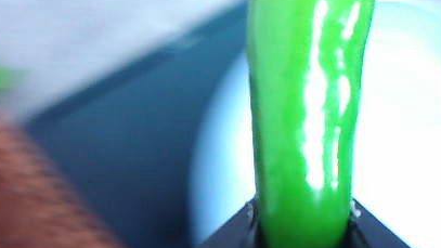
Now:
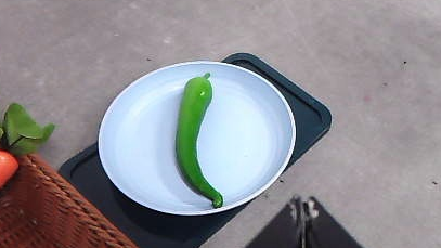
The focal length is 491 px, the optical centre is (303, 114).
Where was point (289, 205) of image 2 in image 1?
on the gripper
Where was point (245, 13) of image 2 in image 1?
out of view
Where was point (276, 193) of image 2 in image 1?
hidden
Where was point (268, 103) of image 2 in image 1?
hidden
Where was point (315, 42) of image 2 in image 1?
out of view
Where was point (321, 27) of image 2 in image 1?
out of view
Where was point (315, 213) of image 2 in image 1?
on the gripper
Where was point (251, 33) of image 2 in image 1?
out of view
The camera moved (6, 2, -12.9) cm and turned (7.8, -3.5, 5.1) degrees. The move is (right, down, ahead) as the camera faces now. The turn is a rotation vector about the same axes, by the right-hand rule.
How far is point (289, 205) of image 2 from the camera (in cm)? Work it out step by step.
Match in image 1: it moves with the camera, so can't triangulate
Estimated depth ≈ 12.5 cm
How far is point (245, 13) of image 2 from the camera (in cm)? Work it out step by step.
Match in image 1: out of view, so can't triangulate
Estimated depth ≈ 67.8 cm
